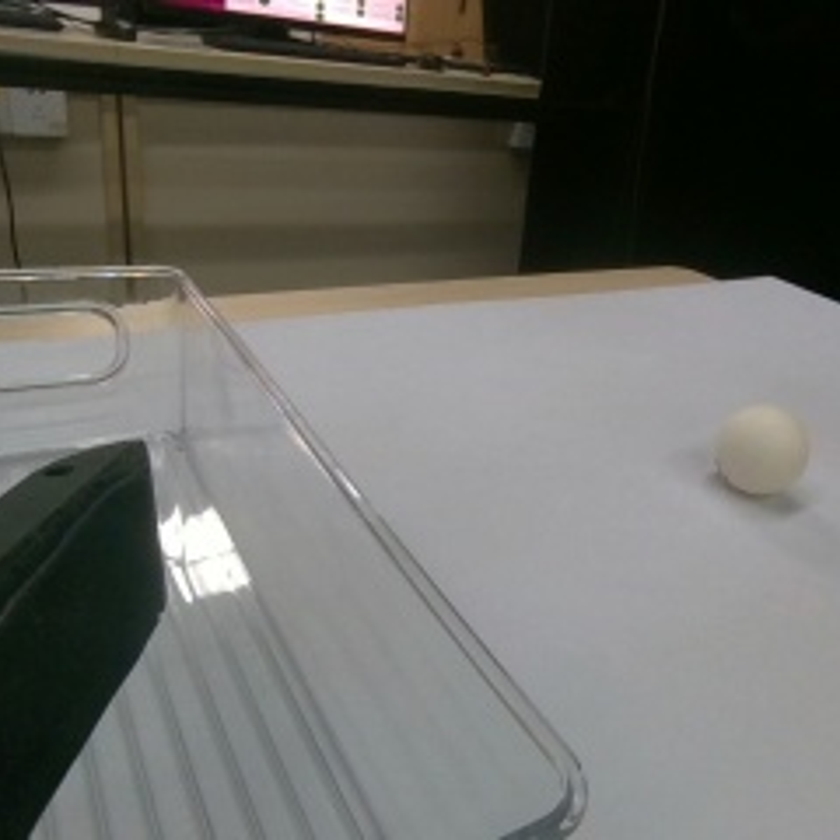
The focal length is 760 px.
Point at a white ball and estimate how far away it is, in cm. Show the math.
Location: (764, 446)
Endpoints: (729, 481), (794, 416)
Apparent size = sqrt((794 - 729)**2 + (481 - 416)**2) = 92 px
Physical size ~ 3.9 cm
Depth = focal length * physical size / apparent size = 760 * 3.9 / 92 = 32.2 cm
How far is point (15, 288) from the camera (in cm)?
27.0
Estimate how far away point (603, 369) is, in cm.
45.0
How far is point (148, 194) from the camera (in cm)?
143.3
